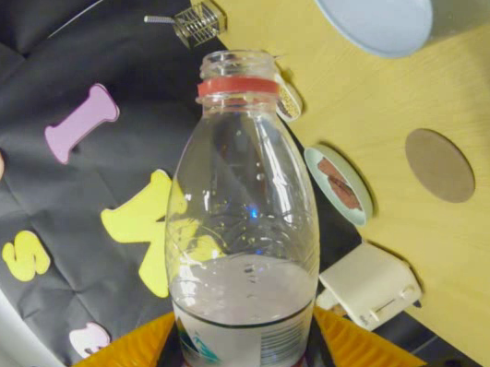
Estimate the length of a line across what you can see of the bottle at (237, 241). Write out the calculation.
Physical span ≈ 5.4 cm
Edge pixels: (166, 241), (317, 241)
Span in pixels = 317 - 166 = 151 px
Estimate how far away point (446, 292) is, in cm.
38.9
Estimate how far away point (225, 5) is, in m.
0.427
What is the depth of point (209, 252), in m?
0.095
